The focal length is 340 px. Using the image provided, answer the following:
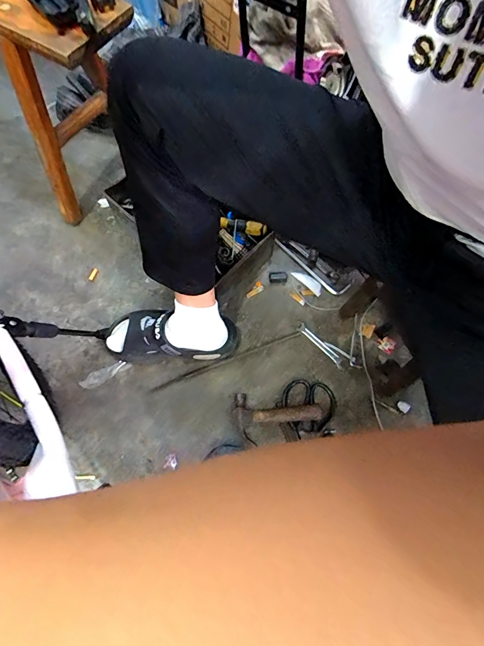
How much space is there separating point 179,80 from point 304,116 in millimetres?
154

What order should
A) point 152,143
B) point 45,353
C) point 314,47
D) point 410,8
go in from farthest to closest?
point 45,353
point 314,47
point 152,143
point 410,8

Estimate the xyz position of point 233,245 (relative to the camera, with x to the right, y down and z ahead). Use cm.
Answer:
(-2.0, -17.5, 77.5)

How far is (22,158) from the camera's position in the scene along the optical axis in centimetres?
94.7

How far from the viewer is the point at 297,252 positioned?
83.7 cm

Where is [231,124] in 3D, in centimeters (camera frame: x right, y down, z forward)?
(-1.2, -24.0, 41.2)

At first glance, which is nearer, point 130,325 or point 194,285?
point 194,285

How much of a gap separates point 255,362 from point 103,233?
19.93 inches

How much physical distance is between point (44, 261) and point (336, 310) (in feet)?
2.351

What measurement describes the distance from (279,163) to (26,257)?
70.5 cm

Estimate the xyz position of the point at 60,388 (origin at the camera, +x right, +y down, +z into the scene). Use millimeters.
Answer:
(-382, 138, 716)

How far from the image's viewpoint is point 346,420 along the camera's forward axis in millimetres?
711

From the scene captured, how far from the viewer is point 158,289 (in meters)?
0.814

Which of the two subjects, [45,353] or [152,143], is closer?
[152,143]

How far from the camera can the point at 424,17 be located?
0.591 feet

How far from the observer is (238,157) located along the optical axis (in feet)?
1.405

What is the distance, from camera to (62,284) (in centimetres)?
81.1

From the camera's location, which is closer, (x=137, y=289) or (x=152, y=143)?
(x=152, y=143)

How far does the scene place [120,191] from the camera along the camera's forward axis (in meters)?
0.812

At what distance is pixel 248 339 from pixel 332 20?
0.590 metres

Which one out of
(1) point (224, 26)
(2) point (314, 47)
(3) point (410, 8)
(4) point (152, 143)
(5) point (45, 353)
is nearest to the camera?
(3) point (410, 8)

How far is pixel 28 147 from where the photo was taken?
3.151 ft

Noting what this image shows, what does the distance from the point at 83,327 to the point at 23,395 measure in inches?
11.91
